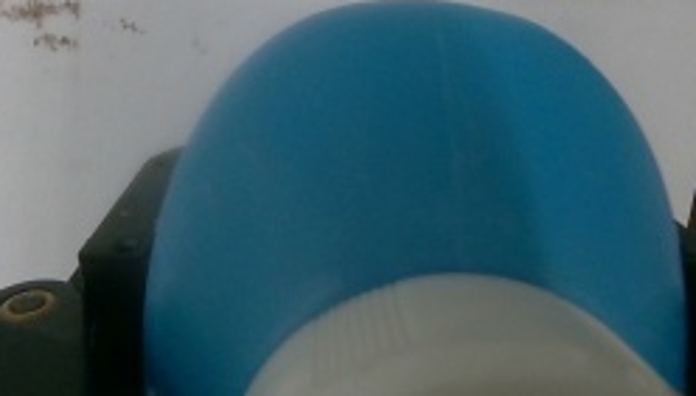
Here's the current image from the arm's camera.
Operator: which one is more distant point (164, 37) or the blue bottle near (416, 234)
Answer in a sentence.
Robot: My answer is point (164, 37).
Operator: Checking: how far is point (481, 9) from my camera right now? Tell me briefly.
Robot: Somewhere near 18.7 cm.
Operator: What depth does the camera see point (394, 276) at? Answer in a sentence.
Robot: The camera is 6.8 cm from point (394, 276).
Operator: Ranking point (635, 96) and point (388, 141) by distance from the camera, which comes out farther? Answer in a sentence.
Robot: Point (635, 96) is more distant.
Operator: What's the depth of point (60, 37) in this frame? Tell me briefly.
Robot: 19.5 cm from the camera.
